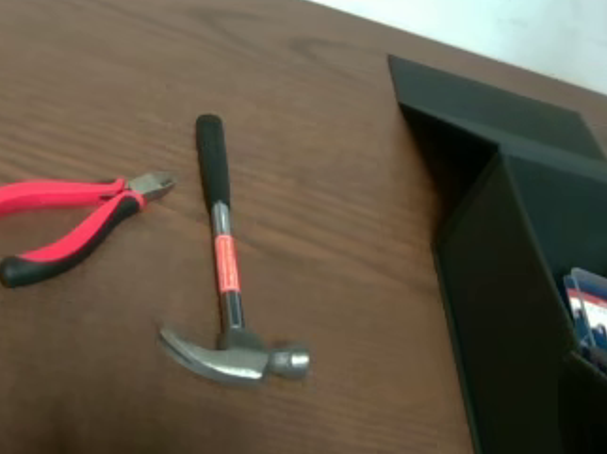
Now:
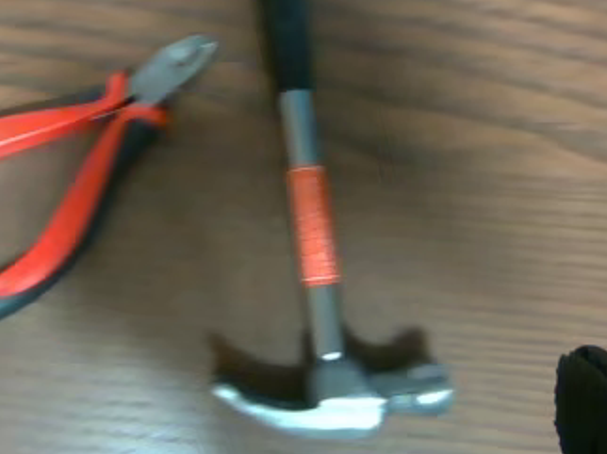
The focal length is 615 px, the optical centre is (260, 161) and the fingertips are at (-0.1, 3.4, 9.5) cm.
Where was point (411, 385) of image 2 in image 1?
[285, 350]
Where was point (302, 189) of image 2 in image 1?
[221, 245]
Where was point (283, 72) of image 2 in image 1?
[214, 196]
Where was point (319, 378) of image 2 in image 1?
[228, 337]
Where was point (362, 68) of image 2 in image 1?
[257, 211]
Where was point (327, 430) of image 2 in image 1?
[231, 376]
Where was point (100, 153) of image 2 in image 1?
[105, 208]
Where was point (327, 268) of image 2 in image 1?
[235, 284]
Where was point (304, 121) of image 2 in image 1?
[224, 218]
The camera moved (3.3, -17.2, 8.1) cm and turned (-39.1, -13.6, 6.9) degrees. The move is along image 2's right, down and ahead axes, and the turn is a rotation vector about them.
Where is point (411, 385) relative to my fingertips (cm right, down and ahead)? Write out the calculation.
Match in image 1: (285, 350)
Lens distortion: small
With the camera's turn undone = (285, 350) rotated by (39.1, 13.6, -6.9) degrees = (442, -105)
Parallax in y = -105 − 385 = -490 px
Pixels from centre = -105 − 161 = -266 px
Depth = (focal length × move down − pixels from centre × move ahead) / parallax = (615 × (-17.2) − (-266) × 8.1) / (-490) = (-10578 − (-2154.6)) / (-490) = -8423.4 / (-490) = 17.2 cm
Right of the camera = (x − centre x) × depth / focal length = (411 − 260) × 17.2 / 615 = 4.2 cm
Down from the camera = (y − centre y) × depth / focal length = (385 − 161) × 17.2 / 615 = 6.3 cm
From the fingertips = (right, down, depth) − fingertips = (4.2, 6.3, 17.2) − (-0.1, 3.4, 9.5) = (4.3, 2.9, 7.7) cm
Is that point where the fingertips would close? no
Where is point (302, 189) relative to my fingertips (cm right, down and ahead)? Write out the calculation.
Match in image 1: (221, 245)
Lens distortion: small
With the camera's turn undone = (221, 245) rotated by (39.1, 13.6, -6.9) degrees = (363, -222)
Parallax in y = -222 − 189 = -411 px
Pixels from centre = -222 − 161 = -383 px
Depth = (focal length × move down − pixels from centre × move ahead) / parallax = (615 × (-17.2) − (-383) × 8.1) / (-411) = (-10578 − (-3102.3)) / (-411) = -7475.7 / (-411) = 18.2 cm
Right of the camera = (x − centre x) × depth / focal length = (302 − 260) × 18.2 / 615 = 1.2 cm
Down from the camera = (y − centre y) × depth / focal length = (189 − 161) × 18.2 / 615 = 0.8 cm
From the fingertips = (right, down, depth) − fingertips = (1.2, 0.8, 18.2) − (-0.1, 3.4, 9.5) = (1.3, -2.6, 8.7) cm
Is that point where the fingertips would close? no
